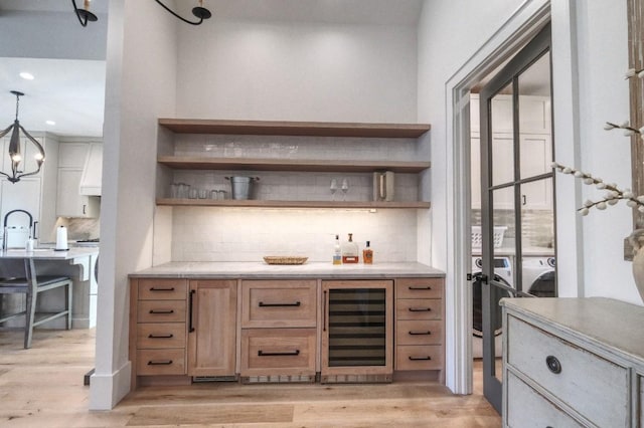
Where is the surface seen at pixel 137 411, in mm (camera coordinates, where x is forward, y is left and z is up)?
(2107, 1172, -1255)

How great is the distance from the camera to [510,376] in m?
1.07

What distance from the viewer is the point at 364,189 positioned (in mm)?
3154

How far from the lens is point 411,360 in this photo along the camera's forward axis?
8.13 feet

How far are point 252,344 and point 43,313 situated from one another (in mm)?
2914

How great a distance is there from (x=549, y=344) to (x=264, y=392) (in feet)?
6.62

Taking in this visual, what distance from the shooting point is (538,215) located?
1.72 meters

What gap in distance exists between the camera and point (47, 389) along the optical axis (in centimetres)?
238

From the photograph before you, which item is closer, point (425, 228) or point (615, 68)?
point (615, 68)

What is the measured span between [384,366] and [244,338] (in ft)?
3.48

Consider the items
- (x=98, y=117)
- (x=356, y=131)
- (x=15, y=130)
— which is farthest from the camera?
(x=98, y=117)

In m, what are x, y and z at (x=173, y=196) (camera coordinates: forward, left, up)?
(2.90, 1.30, 0.15)

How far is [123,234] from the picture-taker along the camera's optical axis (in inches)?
88.2

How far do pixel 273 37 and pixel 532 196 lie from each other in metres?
2.62

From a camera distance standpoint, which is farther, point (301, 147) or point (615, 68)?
point (301, 147)

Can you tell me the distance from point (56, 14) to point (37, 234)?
4.27 metres

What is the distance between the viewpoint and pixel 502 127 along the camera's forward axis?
2.04 metres

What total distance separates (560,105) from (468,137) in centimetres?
99

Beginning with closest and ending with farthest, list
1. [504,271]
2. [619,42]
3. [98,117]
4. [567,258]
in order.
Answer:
[619,42] → [567,258] → [504,271] → [98,117]

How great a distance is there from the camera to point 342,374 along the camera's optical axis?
8.02ft

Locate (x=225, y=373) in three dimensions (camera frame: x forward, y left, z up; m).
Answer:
(2.41, 0.70, -1.16)

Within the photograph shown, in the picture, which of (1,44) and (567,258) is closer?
(567,258)

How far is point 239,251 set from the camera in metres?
3.09
